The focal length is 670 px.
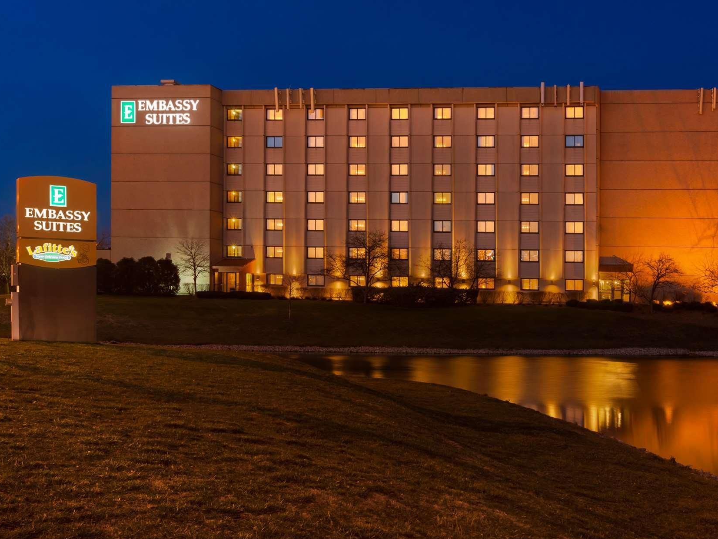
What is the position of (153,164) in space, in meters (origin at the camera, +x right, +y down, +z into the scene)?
(-19.44, -10.00, 64.59)

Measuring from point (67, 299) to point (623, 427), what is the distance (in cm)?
1595

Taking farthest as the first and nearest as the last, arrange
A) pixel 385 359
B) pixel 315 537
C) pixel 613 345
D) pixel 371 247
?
pixel 371 247 > pixel 613 345 > pixel 385 359 > pixel 315 537

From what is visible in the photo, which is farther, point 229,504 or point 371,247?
point 371,247

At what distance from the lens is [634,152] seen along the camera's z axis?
6179 cm

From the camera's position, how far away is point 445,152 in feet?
207

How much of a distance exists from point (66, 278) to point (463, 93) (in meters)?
49.3

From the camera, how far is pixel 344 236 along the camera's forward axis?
6434 cm

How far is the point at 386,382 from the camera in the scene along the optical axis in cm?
1996

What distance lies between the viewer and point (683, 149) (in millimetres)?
60970

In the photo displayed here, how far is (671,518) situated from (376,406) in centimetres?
625

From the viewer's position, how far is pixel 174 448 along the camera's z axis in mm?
8520

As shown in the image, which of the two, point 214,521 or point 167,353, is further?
point 167,353

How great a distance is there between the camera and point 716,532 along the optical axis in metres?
8.39

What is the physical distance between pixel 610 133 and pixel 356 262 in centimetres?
2717

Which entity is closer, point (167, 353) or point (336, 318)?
point (167, 353)

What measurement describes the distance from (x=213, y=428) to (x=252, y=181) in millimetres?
57526

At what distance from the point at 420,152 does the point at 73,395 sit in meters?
55.0

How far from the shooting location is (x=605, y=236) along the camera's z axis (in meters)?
62.5

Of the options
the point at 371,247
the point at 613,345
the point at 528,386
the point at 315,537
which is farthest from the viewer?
the point at 371,247

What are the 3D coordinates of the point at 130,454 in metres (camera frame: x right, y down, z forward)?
(-2.64, 2.14, 8.02)

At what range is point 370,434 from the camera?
1087 cm

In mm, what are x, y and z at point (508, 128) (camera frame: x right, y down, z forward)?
(14146, -13342, 62327)
